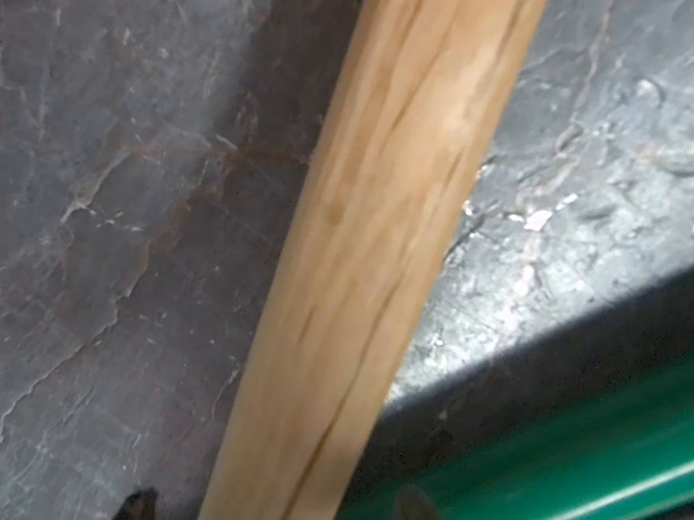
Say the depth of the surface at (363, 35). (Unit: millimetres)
~82 millimetres
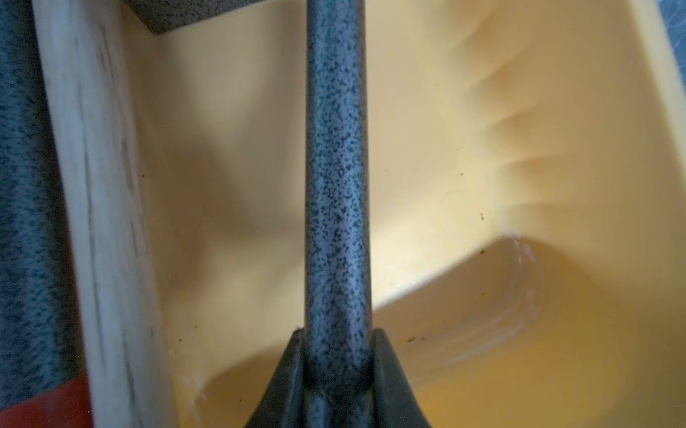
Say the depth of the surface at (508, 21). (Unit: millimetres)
~119 millimetres
